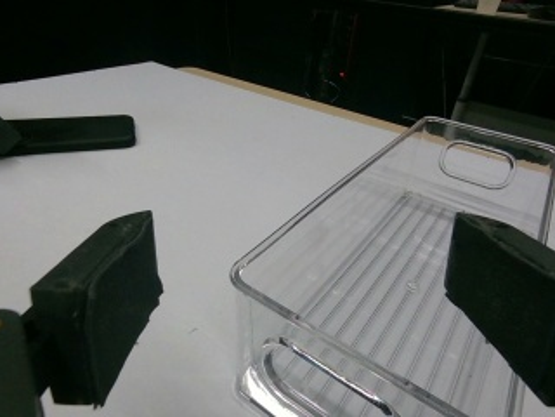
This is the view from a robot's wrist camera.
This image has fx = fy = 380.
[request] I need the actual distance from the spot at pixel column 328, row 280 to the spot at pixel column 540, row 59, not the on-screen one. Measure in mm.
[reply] 1678 mm
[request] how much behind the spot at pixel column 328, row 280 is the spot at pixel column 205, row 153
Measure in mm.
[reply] 149 mm
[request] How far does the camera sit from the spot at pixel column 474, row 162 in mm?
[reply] 424 mm
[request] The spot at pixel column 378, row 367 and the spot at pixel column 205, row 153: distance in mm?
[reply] 320 mm
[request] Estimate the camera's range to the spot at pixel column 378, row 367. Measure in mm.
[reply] 110 mm
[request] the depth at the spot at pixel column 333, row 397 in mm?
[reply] 154 mm
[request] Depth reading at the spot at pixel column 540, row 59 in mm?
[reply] 1460 mm
